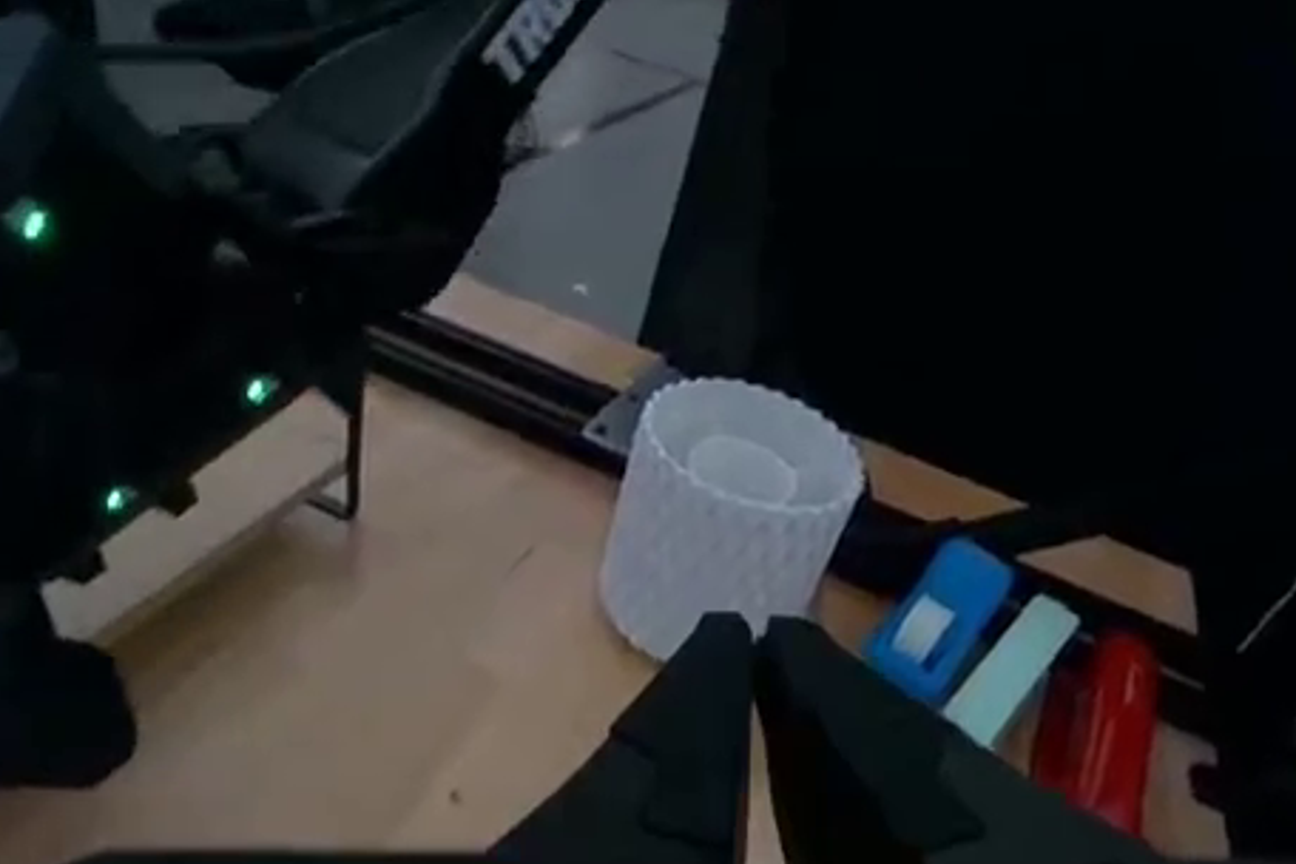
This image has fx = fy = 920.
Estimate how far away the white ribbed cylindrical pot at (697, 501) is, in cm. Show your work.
Actual size: about 11.3 cm
Edge pixels: (621, 499), (832, 556)
Size in pixels = sqrt((832 - 621)^2 + (556 - 499)^2) = 219 px
Distance from the camera = focal length * actual size / size in pixels = 920 * 11.3 / 219 = 47.5 cm
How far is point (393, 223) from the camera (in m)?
0.293
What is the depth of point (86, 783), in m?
0.287
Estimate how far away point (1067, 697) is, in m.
0.512
